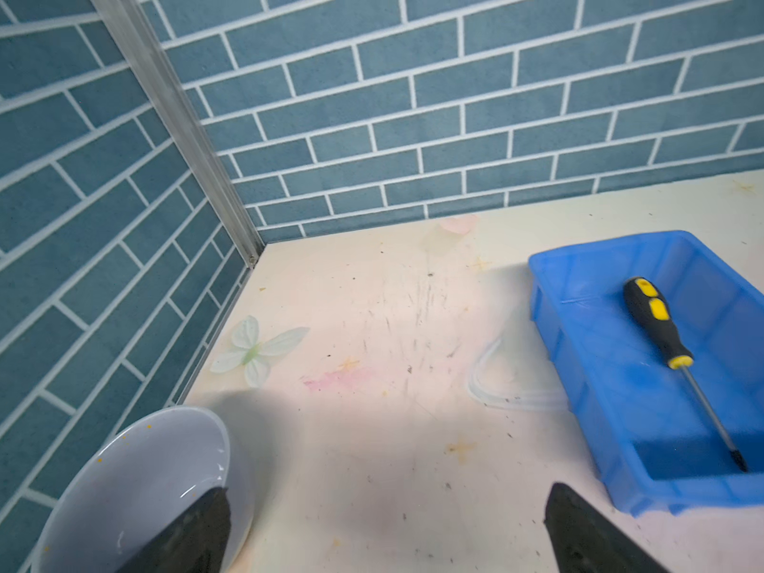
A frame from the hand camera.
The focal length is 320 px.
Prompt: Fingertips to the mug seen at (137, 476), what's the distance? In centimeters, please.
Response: 26.2 cm

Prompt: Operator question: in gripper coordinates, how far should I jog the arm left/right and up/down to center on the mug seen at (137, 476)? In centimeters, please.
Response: left: 19.7 cm, down: 14.2 cm

